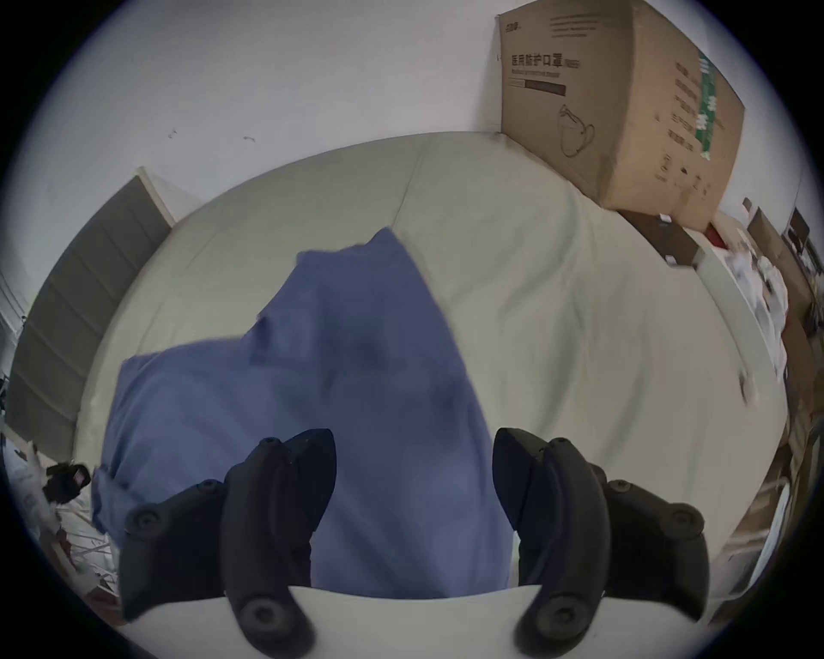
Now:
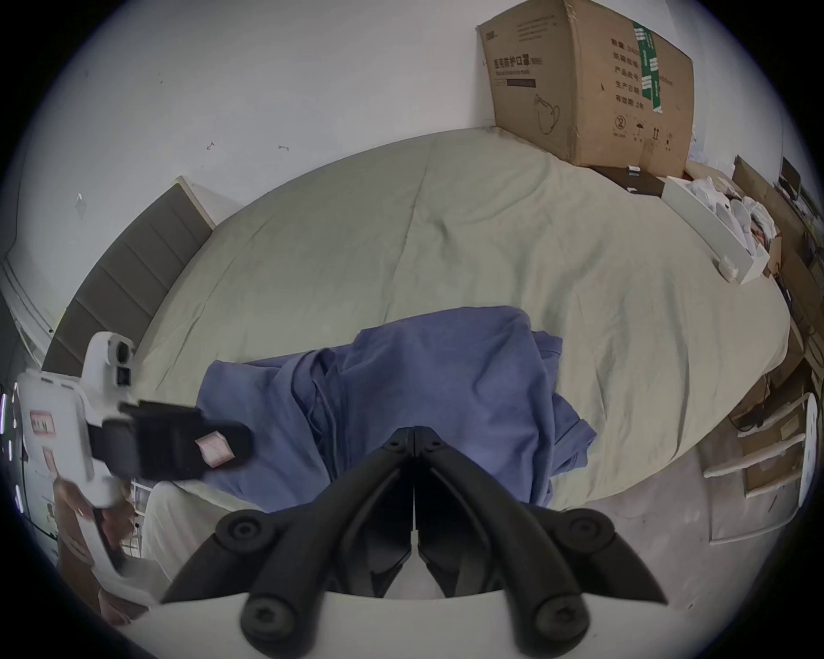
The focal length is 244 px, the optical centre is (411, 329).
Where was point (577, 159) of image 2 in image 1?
[607, 199]
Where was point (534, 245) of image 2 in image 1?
[550, 393]
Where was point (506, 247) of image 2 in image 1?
[507, 396]
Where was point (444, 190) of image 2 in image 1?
[425, 239]
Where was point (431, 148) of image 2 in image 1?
[420, 155]
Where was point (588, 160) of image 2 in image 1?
[619, 203]
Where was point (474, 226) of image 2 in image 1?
[462, 335]
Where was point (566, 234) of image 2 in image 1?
[598, 364]
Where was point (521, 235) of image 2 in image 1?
[533, 367]
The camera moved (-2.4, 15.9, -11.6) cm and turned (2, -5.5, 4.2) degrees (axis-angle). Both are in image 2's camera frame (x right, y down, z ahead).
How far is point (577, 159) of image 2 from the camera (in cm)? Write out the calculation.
Match in image 1: (607, 199)
Lens distortion: too large to triangulate
Depth by eye ≈ 41.3 cm
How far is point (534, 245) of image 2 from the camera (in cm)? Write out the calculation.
Match in image 1: (550, 393)
Lens distortion: too large to triangulate
Depth by eye ≈ 27.9 cm
